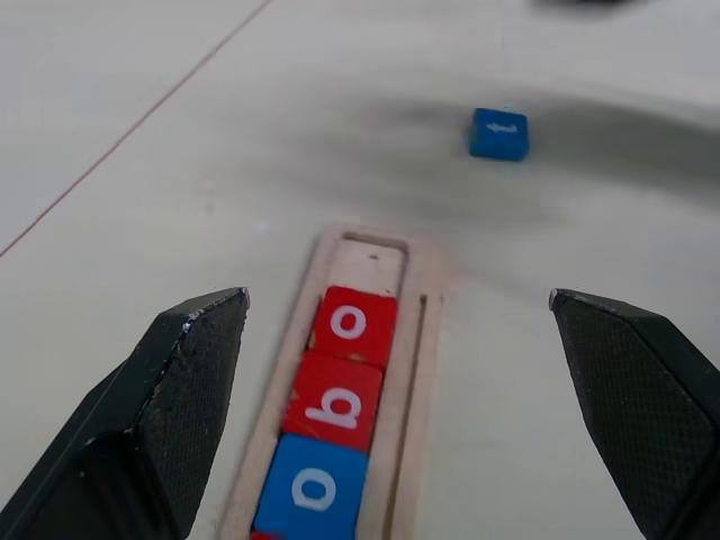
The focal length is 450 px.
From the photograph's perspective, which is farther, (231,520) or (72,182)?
(72,182)

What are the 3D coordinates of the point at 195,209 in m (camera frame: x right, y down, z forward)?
(-0.080, -0.030, 0.216)

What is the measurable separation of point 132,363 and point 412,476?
0.11 metres

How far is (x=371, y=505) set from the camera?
0.14 m

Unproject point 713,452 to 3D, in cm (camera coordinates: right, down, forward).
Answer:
(4.6, 2.4, 5.7)

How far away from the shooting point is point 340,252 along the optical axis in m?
0.21

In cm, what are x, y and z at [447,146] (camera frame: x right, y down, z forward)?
(4.9, -6.9, 24.7)

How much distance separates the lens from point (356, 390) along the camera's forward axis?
16.1cm

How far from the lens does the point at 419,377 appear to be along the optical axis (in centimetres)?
17.2

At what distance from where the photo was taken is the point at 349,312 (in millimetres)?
180

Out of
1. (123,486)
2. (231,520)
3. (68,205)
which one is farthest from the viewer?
(68,205)

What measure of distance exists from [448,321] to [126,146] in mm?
193

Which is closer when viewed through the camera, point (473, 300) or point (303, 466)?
point (303, 466)

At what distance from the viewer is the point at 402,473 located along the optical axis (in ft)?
0.49

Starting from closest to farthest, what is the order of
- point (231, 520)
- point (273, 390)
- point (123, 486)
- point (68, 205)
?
point (123, 486), point (231, 520), point (273, 390), point (68, 205)

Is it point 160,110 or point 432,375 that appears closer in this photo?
point 432,375

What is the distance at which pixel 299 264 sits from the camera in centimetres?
20.2

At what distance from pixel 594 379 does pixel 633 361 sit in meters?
0.01

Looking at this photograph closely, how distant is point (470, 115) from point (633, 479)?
230mm

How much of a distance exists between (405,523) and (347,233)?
123mm

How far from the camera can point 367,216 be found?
219 millimetres

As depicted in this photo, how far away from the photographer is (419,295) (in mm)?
194

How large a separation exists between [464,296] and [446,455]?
6.8 cm
